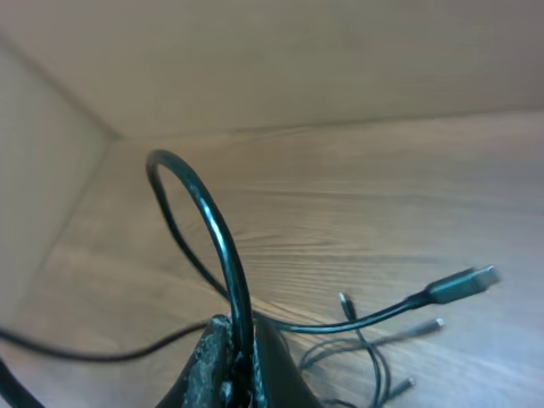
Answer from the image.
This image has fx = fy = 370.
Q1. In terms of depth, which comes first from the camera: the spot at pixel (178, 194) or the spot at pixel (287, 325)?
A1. Comparing the spot at pixel (178, 194) and the spot at pixel (287, 325), the smaller distance from the camera belongs to the spot at pixel (287, 325).

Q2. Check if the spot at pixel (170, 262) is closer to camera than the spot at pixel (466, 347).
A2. No.

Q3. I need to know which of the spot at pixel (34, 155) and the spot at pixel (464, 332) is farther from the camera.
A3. Of the two, the spot at pixel (34, 155) and the spot at pixel (464, 332), the farther is the spot at pixel (34, 155).

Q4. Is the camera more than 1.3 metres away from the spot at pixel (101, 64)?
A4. No.

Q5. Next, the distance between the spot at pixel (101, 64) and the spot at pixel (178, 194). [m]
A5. A string stretched from the spot at pixel (101, 64) to the spot at pixel (178, 194) would measure 0.359 metres.

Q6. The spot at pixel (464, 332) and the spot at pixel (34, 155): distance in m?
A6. The actual distance between the spot at pixel (464, 332) and the spot at pixel (34, 155) is close to 1.095 metres.

